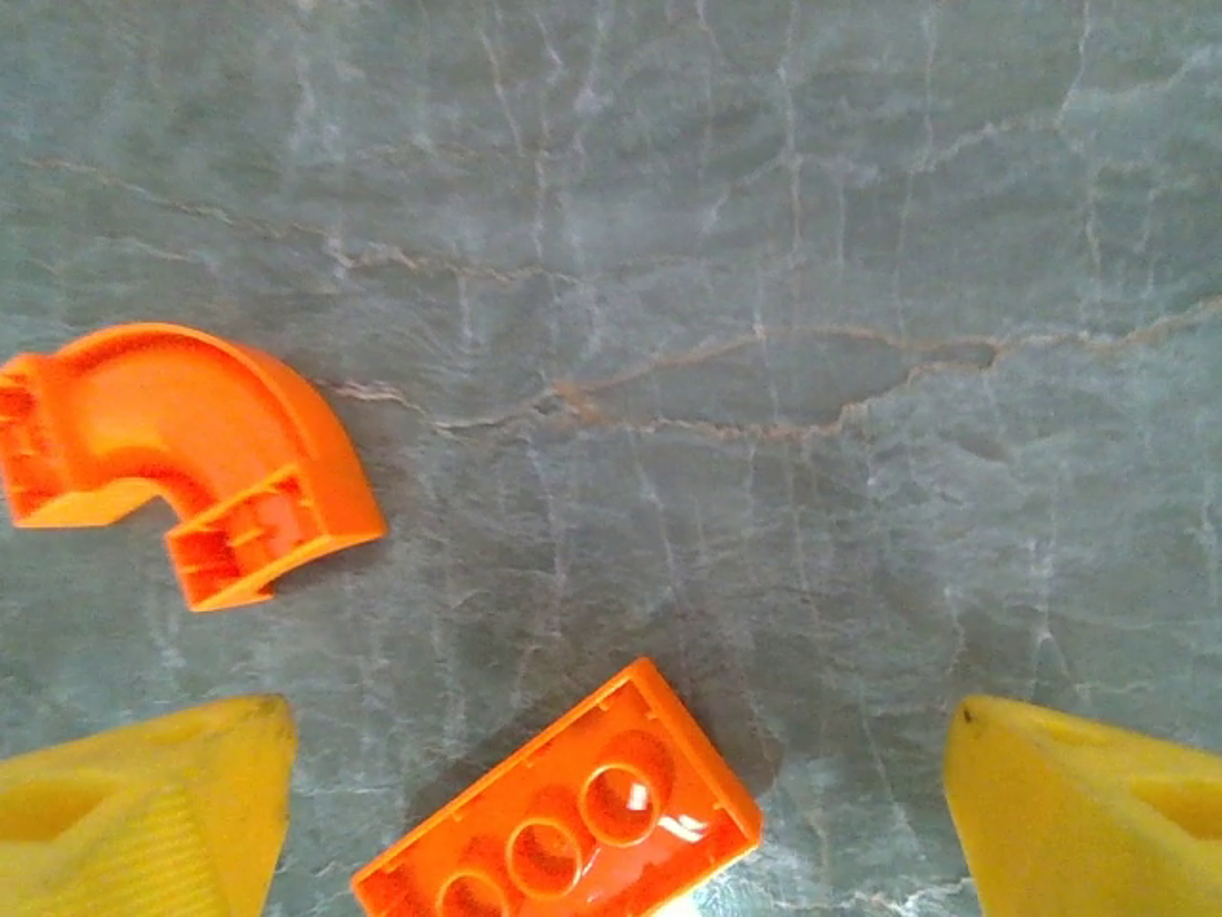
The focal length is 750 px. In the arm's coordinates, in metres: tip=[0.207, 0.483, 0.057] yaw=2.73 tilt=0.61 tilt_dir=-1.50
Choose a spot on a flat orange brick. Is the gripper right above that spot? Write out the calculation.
Flat orange brick: at (564, 812)
Where the gripper would land: (669, 689)
Offset right in the picture: about -0.017 m
Offset up in the picture: about -0.021 m
Picture right, in the arm's axes = (cos(yaw), sin(yaw)) = (cos(2.73), sin(2.73)) = (-0.916, 0.400)
Picture up, in the arm's axes = (-sin(yaw), cos(yaw)) = (-0.400, -0.916)
Move = offset right * picture right + offset up * picture up = -0.017 * (-0.916, 0.400) + (-0.021) * (-0.400, -0.916) = (0.024, 0.012) m
New position = tip + move = (0.207, 0.483) + (0.024, 0.012) = (0.231, 0.495) m
Length of the move = sqrt(0.024^2 + 0.012^2) = 0.027 m
Lined up (within 0.02 m)? 0.027 >= 0.02, so no
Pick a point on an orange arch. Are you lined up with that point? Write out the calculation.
Orange arch: at (182, 459)
Where the gripper would land: (669, 689)
Offset right in the picture: about -0.095 m
Offset up in the picture: about 0.037 m
Picture right, in the arm's axes = (cos(yaw), sin(yaw)) = (cos(2.73), sin(2.73)) = (-0.916, 0.400)
Picture up, in the arm's axes = (-sin(yaw), cos(yaw)) = (-0.400, -0.916)
Move = offset right * picture right + offset up * picture up = -0.095 * (-0.916, 0.400) + 0.037 * (-0.400, -0.916) = (0.072, -0.072) m
New position = tip + move = (0.207, 0.483) + (0.072, -0.072) = (0.279, 0.411) m
Length of the move = sqrt(0.072^2 + (-0.072)^2) = 0.102 m
Lined up (within 0.02 m)? 0.102 >= 0.02, so no
